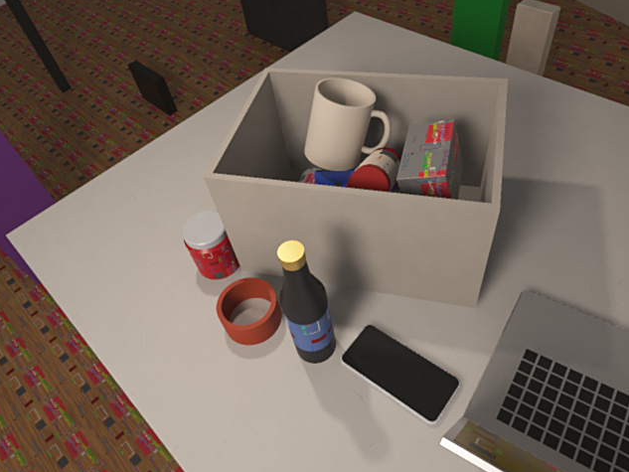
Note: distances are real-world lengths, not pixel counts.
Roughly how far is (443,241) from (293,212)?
0.203 meters

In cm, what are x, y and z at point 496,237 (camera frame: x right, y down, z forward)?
(30.0, 0.3, 80.7)

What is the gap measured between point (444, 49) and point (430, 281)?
27.77 inches

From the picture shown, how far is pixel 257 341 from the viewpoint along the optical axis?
73.3 centimetres

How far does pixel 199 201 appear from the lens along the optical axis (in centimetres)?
94.9

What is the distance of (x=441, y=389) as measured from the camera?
0.653m

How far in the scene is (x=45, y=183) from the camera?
253.6 cm

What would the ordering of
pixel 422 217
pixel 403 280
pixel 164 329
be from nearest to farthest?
1. pixel 422 217
2. pixel 403 280
3. pixel 164 329

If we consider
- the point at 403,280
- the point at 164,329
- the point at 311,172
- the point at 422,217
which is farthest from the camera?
the point at 311,172

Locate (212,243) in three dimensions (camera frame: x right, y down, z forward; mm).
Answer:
(-158, 12, 753)

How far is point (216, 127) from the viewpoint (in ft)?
3.574

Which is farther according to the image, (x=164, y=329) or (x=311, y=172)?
(x=311, y=172)

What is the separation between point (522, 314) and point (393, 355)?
0.196 m

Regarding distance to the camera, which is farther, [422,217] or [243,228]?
[243,228]

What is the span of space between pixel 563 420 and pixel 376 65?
0.862m

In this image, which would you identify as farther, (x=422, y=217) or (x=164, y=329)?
(x=164, y=329)

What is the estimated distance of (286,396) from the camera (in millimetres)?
682

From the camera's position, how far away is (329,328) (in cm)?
66.1

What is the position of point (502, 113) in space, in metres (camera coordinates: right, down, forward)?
(0.256, -0.166, 0.666)

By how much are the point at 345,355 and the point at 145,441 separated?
3.993ft

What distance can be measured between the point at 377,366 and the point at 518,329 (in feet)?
0.675

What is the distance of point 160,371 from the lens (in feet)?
2.398

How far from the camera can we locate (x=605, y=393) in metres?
0.619
